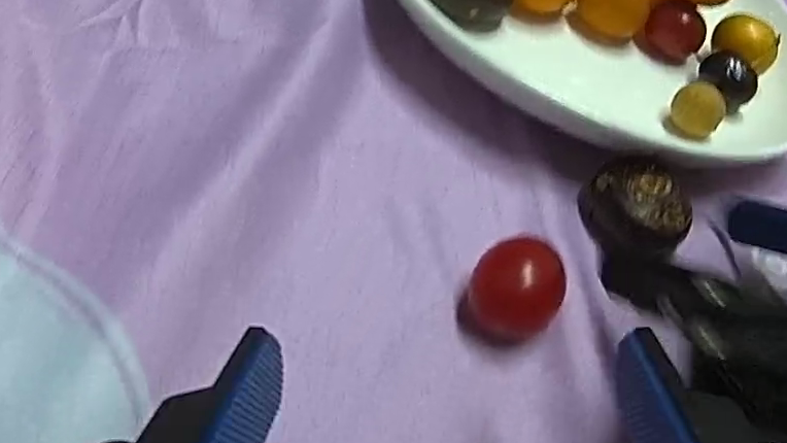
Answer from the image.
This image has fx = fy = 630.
Operator: With an aperture of 1.5cm, is the gripper wide enough for the red tomato at (517, 288)? Answer yes or no.
Robot: no
Operator: Is the red tomato at (517, 288) supposed to come closer to the camera or go farther from the camera to get to the red fruit at (672, 32)?
Robot: farther
Operator: To bring the red fruit at (672, 32) to the red tomato at (517, 288), should the robot move it toward the left or the right side of the image?
Robot: left
Operator: If someone slid the red tomato at (517, 288) over to the red fruit at (672, 32), would it travel up or down in the frame?
Robot: up
